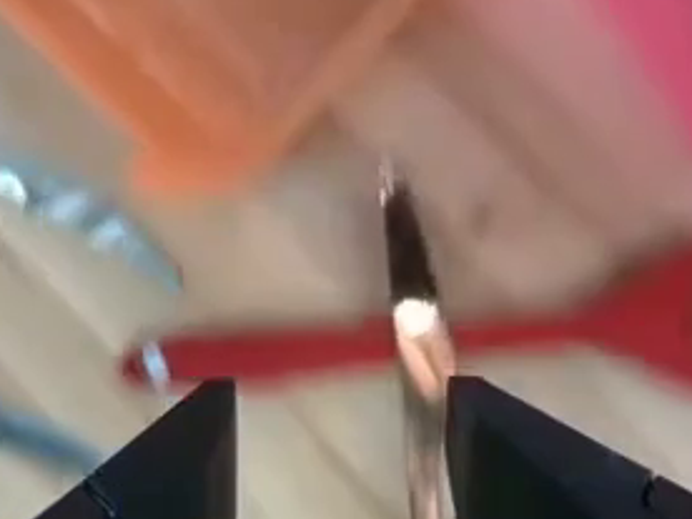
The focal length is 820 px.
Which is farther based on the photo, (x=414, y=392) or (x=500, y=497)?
(x=414, y=392)

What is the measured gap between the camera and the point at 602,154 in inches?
11.33

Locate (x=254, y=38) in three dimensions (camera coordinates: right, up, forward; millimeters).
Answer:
(-34, 80, 297)

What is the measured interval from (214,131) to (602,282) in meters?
0.151

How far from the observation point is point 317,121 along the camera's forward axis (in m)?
0.301

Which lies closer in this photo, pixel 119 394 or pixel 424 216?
pixel 424 216

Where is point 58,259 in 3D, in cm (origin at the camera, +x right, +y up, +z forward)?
(-11.7, 0.0, 32.5)

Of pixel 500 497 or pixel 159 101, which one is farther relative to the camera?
pixel 159 101

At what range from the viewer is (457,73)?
29.1cm

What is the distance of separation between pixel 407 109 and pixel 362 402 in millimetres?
111

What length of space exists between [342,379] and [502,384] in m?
0.060

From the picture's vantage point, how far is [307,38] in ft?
0.970

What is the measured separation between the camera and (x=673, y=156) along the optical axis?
11.19 inches

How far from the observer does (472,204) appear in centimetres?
29.7

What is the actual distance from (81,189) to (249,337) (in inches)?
3.55

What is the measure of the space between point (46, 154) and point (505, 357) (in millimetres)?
194

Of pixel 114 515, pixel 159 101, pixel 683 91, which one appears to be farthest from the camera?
pixel 159 101

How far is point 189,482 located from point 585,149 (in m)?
0.242

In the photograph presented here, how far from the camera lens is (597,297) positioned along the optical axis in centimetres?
29.4

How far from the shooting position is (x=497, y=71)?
0.289m

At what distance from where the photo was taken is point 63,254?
324 millimetres

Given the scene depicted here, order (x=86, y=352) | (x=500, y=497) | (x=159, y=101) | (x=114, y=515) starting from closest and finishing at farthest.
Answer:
(x=114, y=515) < (x=500, y=497) < (x=159, y=101) < (x=86, y=352)

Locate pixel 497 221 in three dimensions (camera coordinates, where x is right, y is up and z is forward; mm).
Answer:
(53, 13, 296)
